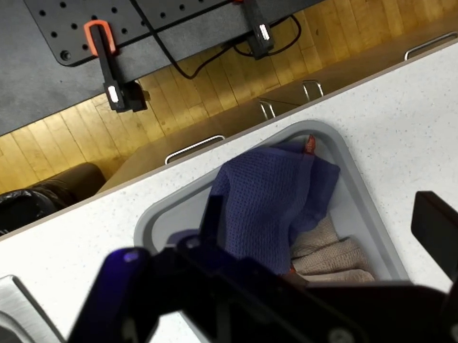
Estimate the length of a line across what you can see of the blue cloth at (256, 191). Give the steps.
Real size ≈ 14.2 cm
Edges: (220, 169), (313, 228)
Size in pixels = √((313 - 220)² + (228 - 169)²) = 110 px
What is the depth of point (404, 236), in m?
0.524
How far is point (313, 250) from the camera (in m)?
0.477
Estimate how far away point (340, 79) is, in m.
0.805
